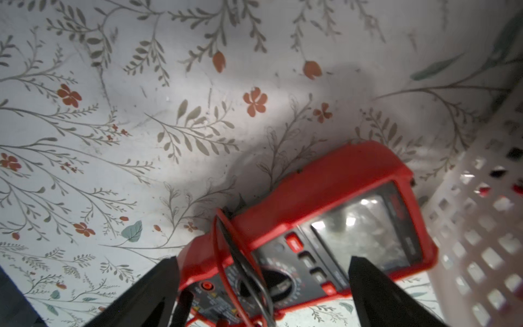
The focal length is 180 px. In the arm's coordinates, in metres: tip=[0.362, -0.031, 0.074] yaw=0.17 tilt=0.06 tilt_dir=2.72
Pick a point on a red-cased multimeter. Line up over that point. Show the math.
Red-cased multimeter: pixel (340, 210)
Where the gripper would land: (262, 245)
Offset right in the image ≈ 0.041 m
Offset up in the image ≈ 0.024 m
Image right, in the arm's axes = (cos(yaw), sin(yaw)) = (cos(0.17), sin(0.17)) = (0.986, 0.169)
Image up, in the arm's axes = (-sin(yaw), cos(yaw)) = (-0.169, 0.986)
Move = offset right × image right + offset up × image up = 0.041 × (0.986, 0.169) + 0.024 × (-0.169, 0.986) = (0.036, 0.031) m
Target = tip + move = (0.362, -0.031) + (0.036, 0.031) = (0.398, 0.000) m
Distance to move = √(0.036² + 0.031²) = 0.048 m
Lined up before the move (within 0.02 m)? 0.048 ≥ 0.02, so no
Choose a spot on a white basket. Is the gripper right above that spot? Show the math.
White basket: pixel (476, 276)
Where the gripper would land: (262, 245)
Offset right in the image ≈ 0.107 m
Offset up in the image ≈ -0.001 m
Image right, in the arm's axes = (cos(yaw), sin(yaw)) = (cos(0.17), sin(0.17)) = (0.986, 0.169)
Image up, in the arm's axes = (-sin(yaw), cos(yaw)) = (-0.169, 0.986)
Move = offset right × image right + offset up × image up = 0.107 × (0.986, 0.169) + (-0.001) × (-0.169, 0.986) = (0.106, 0.017) m
Target = tip + move = (0.362, -0.031) + (0.106, 0.017) = (0.468, -0.014) m
Distance to move = √(0.106² + 0.017²) = 0.107 m
Lined up (within 0.02 m)? 0.107 ≥ 0.02, so no
